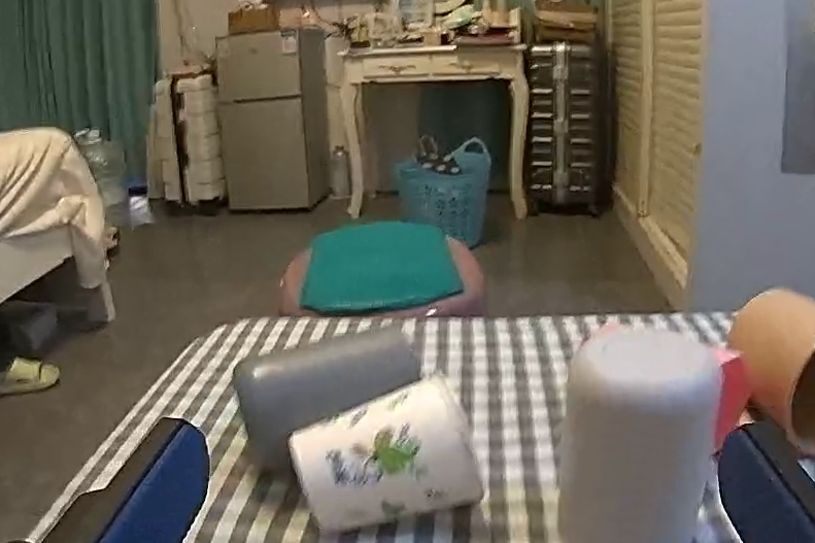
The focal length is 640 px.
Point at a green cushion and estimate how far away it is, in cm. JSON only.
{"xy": [382, 274], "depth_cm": 74.6}
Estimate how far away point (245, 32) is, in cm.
253.9
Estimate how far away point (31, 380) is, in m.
1.286
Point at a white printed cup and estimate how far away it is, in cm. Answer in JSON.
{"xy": [387, 454], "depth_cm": 27.7}
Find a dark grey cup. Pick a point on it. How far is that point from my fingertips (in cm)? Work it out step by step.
Where the fingertips would meet: pixel (460, 412), depth ~ 13.1 cm
Dark grey cup: pixel (320, 382), depth ~ 32.6 cm
Forward = object depth - fingertip depth = 32.6 - 13.1 = 19.5 cm
Right of the fingertips ~ -7.4 cm
Down from the fingertips ~ 3.7 cm
Total distance = sqrt(forward**2 + right**2 + down**2) = sqrt(19.5**2 + (-7.4)**2 + 3.7**2) = 21.2 cm
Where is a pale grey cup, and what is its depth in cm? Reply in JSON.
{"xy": [640, 449], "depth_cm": 23.8}
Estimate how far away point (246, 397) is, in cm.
31.4
